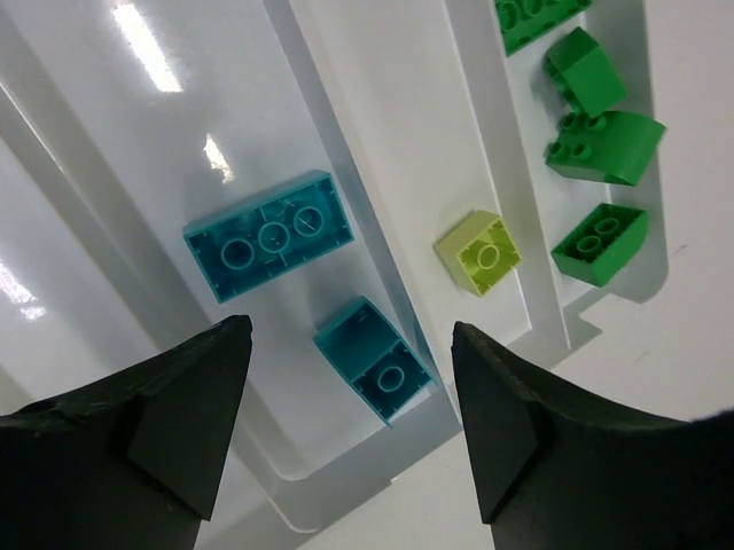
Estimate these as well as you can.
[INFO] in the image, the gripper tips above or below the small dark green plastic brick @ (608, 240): Below.
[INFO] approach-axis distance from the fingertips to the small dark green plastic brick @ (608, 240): 104 mm.
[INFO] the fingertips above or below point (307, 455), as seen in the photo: Above.
